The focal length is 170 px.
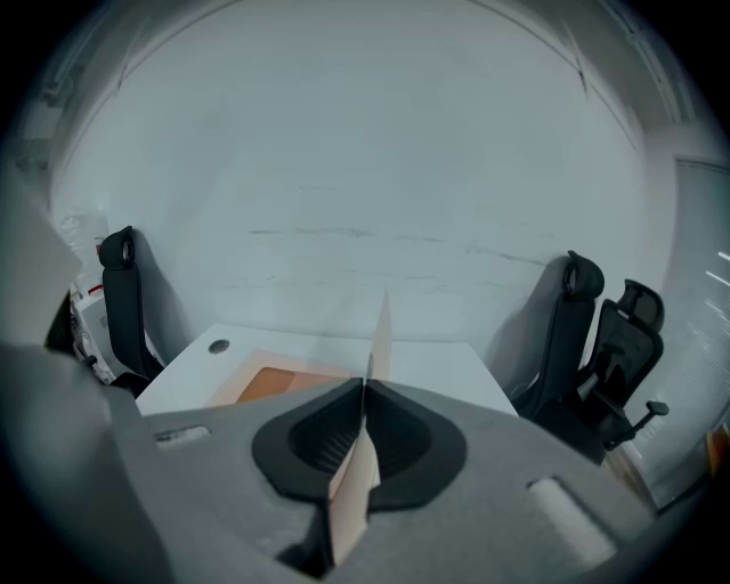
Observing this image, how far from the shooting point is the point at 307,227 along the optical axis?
0.42 meters

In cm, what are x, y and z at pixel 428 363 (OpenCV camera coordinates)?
(17.5, 20.3, 45.3)

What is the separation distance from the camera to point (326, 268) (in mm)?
460

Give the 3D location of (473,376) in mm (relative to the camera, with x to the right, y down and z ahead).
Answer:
(294, 234, 400)

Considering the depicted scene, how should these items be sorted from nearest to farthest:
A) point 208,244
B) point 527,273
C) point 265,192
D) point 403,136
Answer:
1. point 403,136
2. point 265,192
3. point 208,244
4. point 527,273

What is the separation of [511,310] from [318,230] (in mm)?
710

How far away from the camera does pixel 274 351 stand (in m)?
0.44

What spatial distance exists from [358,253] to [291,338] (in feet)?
1.07

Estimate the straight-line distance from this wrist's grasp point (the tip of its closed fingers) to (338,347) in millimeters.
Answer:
408

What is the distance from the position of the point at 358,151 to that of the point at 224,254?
1.575 ft

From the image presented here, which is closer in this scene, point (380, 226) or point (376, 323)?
point (380, 226)

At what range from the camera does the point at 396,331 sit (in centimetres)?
54.1

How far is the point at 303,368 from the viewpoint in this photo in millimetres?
333

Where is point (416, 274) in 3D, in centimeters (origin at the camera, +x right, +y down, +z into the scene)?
(14.1, -4.9, 47.2)

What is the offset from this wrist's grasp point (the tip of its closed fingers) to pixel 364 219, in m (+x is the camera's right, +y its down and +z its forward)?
(0.001, -0.235, 0.309)

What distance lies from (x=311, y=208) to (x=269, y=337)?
1.306 feet

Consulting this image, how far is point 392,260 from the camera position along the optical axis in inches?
17.95

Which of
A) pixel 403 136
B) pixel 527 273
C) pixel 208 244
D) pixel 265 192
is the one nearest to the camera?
pixel 403 136

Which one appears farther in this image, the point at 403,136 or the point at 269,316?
the point at 269,316

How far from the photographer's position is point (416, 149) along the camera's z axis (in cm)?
34.8

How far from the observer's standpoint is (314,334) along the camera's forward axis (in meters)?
0.53

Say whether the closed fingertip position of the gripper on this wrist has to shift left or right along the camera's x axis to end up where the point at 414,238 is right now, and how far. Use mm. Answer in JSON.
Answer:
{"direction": "right", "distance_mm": 133}

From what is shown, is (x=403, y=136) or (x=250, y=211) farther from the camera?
(x=250, y=211)

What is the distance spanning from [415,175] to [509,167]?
0.994ft

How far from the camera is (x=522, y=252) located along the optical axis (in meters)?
0.45

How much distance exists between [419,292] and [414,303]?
0.04 metres

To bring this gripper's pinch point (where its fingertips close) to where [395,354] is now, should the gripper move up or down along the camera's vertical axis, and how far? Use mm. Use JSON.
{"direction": "down", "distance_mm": 130}
